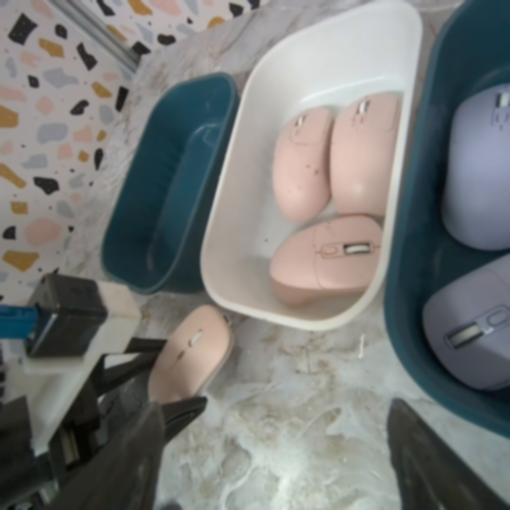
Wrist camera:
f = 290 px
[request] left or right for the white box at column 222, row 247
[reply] Left, I think.
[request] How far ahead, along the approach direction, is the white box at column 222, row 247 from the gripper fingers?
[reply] Roughly 17.6 centimetres.
